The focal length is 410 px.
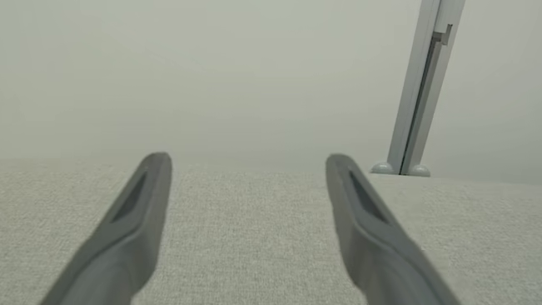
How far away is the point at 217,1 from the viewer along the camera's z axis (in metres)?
0.665

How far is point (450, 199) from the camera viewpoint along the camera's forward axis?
16.94 inches

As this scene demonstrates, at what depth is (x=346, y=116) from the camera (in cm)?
75.3

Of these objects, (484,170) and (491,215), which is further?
(484,170)

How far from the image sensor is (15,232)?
33.3cm

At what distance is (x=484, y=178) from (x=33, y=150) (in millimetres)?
888

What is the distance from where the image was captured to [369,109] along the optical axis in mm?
748

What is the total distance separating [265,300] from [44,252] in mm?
176

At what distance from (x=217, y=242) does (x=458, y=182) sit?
29.3 cm

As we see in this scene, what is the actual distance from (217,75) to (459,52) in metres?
0.421

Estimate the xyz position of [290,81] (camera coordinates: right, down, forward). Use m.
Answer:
(0.035, -0.127, 0.724)

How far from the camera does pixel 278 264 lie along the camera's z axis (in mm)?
312

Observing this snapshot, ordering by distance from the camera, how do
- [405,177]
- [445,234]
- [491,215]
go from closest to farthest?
[445,234]
[491,215]
[405,177]

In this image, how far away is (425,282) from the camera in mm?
71

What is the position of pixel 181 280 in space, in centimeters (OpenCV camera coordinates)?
(-6.4, 9.1, 29.1)

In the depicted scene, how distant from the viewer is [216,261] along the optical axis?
312 millimetres

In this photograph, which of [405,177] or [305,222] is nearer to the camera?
[305,222]

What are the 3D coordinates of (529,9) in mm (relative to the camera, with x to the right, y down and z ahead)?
(426, -235, 667)

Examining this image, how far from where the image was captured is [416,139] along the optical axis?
779 mm

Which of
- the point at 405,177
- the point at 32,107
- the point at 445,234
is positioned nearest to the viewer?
the point at 445,234

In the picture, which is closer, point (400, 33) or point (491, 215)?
point (491, 215)

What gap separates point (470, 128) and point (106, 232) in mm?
799

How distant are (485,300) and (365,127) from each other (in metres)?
0.496
